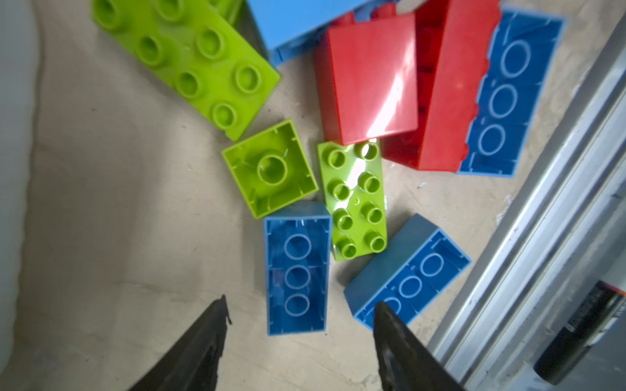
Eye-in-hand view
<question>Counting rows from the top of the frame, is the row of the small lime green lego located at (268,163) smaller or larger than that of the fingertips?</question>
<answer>Smaller.</answer>
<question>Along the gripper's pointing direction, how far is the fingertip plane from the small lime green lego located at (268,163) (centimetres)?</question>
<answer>Around 3.1 centimetres.</answer>
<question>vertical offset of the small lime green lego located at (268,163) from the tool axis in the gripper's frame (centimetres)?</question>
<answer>Up: 5.3 centimetres.</answer>
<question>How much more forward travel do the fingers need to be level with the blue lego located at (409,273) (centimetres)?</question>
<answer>Around 2.5 centimetres.</answer>
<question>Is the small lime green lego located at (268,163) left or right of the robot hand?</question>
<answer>Left.</answer>
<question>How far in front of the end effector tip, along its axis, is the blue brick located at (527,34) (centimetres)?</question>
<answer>Around 4.9 centimetres.</answer>
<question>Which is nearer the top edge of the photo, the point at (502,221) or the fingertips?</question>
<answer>The point at (502,221).</answer>
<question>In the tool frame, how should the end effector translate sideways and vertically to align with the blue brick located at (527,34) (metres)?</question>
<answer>Right: 0.099 metres, then up: 0.101 metres.</answer>
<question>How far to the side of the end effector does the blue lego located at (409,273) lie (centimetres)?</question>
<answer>Right: 6.1 centimetres.</answer>
